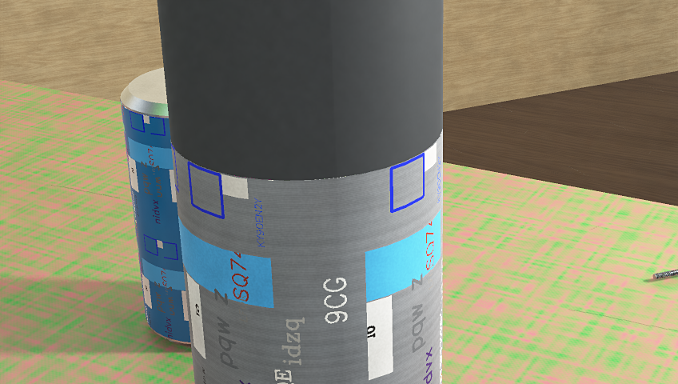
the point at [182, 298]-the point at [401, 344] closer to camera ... The point at [401, 344].
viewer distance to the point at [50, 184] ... 73 cm.
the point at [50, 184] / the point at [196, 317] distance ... 38 cm.
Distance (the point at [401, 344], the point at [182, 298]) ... 19 cm.
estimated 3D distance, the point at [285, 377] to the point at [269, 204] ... 6 cm.
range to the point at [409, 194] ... 35 cm.
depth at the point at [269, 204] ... 34 cm.
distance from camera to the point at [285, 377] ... 36 cm.
